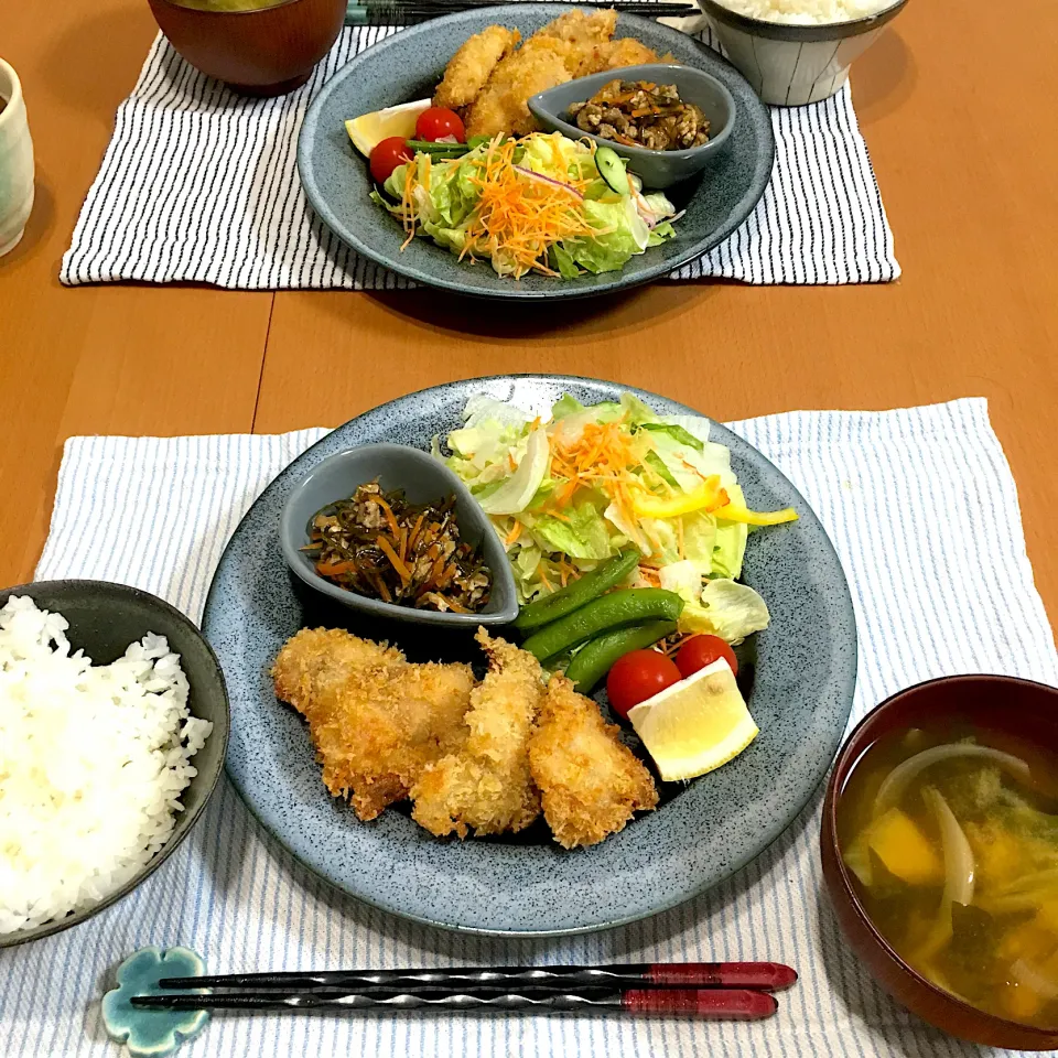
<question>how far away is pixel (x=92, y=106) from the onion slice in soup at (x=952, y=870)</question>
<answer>~67.9 cm</answer>
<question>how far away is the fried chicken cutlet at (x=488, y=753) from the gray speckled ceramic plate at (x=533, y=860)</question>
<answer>~4.1 cm</answer>
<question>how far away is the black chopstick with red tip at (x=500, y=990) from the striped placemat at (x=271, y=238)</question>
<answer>~43.9 cm</answer>
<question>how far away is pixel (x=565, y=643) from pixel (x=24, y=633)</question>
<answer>~20.5 cm</answer>
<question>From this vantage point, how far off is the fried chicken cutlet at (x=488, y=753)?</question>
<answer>~52.3 cm</answer>
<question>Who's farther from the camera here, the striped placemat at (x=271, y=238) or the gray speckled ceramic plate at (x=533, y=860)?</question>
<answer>the striped placemat</answer>
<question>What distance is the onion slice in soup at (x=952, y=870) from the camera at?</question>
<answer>~48.2 cm</answer>
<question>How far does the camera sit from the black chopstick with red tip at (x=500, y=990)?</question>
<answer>~50.1 cm</answer>
